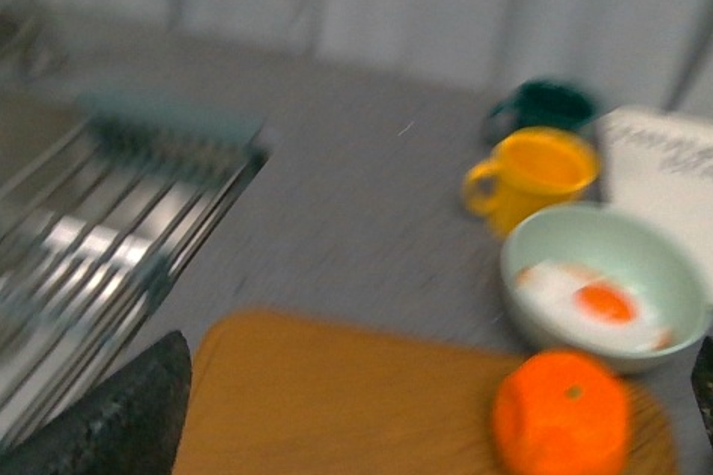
Query: Vertically, in the tool's frame, how far is it from the tool tip's line to the orange?
Options: down: 0.163 meters | up: 0.163 meters
Result: down: 0.163 meters
Query: Operator question: is the orange on the right of the gripper?
Options: Yes | No
Result: Yes
Query: Distance from the jaw tips to the orange along the approach axis?
Options: 0.080 meters | 0.137 meters
Result: 0.137 meters
